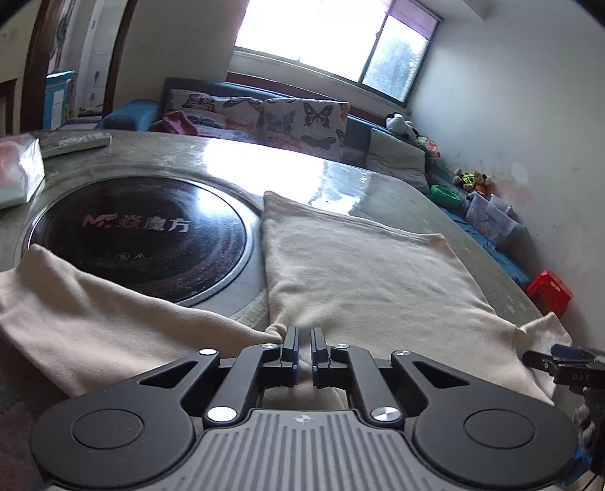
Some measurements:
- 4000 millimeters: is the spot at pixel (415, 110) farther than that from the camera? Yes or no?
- No.
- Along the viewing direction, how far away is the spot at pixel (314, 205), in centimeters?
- I'd estimate 36.6 centimeters.
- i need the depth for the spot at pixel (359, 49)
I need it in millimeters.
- Estimated at 2130 millimeters.
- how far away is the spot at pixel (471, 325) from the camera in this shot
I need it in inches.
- Its depth is about 10.2 inches.
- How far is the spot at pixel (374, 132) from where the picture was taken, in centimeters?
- Maybe 193.4 centimeters.
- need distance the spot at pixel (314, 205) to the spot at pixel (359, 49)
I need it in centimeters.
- Approximately 280.1 centimeters.
